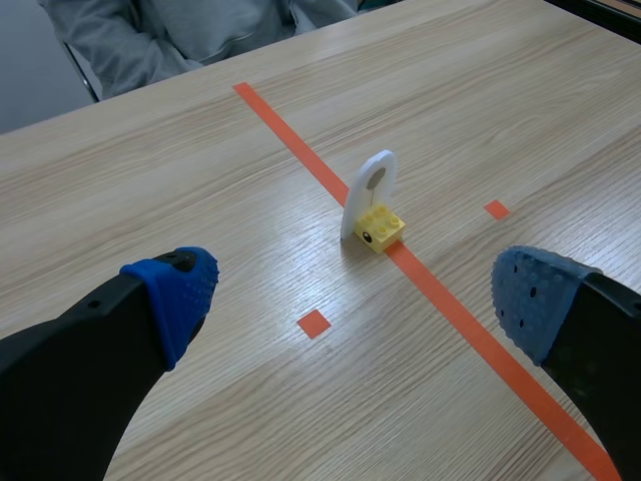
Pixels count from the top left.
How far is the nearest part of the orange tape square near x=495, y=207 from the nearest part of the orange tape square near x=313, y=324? 19.7 centimeters.
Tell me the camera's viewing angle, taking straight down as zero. 35 degrees.
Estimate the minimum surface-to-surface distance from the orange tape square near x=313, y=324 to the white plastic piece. 7.3 centimeters.
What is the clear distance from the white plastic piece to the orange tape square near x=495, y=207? 10.0 centimeters.
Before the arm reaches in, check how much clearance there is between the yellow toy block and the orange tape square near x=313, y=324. 7.5 centimeters.
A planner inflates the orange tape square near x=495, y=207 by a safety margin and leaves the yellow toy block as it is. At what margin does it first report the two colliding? 9.6 centimeters.
